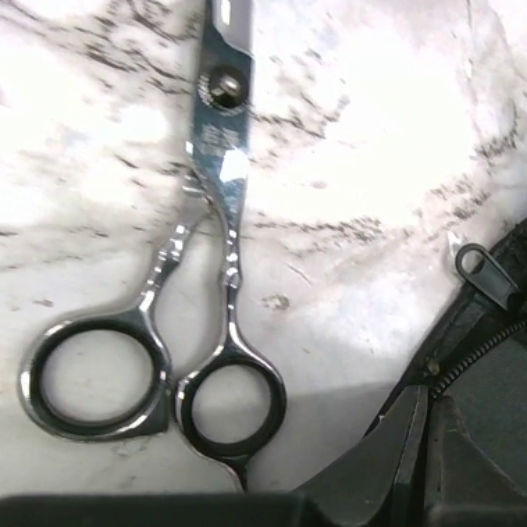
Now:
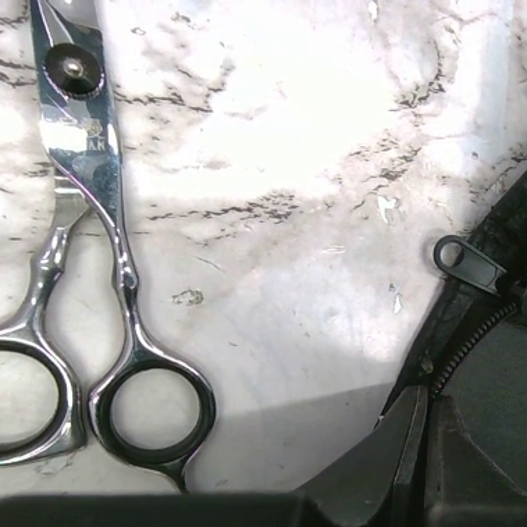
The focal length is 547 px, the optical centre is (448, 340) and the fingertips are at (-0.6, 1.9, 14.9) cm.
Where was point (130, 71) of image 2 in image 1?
[263, 93]
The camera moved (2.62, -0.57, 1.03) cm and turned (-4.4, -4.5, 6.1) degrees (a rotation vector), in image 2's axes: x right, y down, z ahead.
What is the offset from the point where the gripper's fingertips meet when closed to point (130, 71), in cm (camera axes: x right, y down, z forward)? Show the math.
Same point in image 1: (263, 93)
Lens distortion: small
With the camera's turn undone = (263, 93) rotated by (4.4, 4.5, -6.1) degrees = (276, 67)
Shift in x = 276 − 130 = 146 px
Pixels from centre = 276 − 448 = -172 px
Depth = (focal length × move right − pixels from centre × move ahead) / shift = (547 × 2.62 − (-172) × 1.03) / 146 = (1433.14 − (-177.16)) / 146 = 1610.3 / 146 = 11.0 cm
Right of the camera = (x − centre x) × depth / focal length = (130 − 448) × 11.0 / 547 = -6.4 cm
Down from the camera = (y − centre y) × depth / focal length = (71 − 340) × 11.0 / 547 = -5.4 cm
Offset = (right, down, depth) − fingertips = (-6.4, -5.4, 11.0) − (-0.6, 1.9, 14.9) = (-5.8, -7.3, -3.9) cm
Would closing now pinch that exact spot? no
